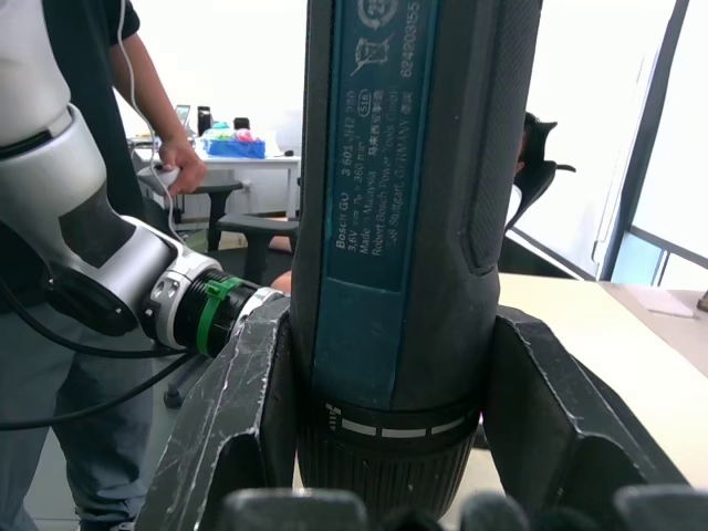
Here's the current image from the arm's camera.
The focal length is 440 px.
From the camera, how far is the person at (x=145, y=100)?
approximately 78 cm
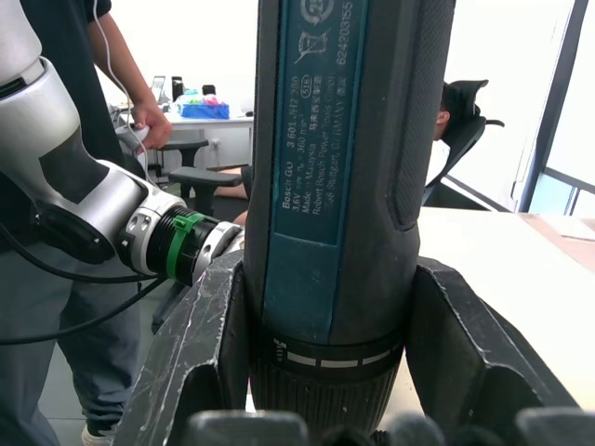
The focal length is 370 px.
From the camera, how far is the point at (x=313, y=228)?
approximately 6 cm
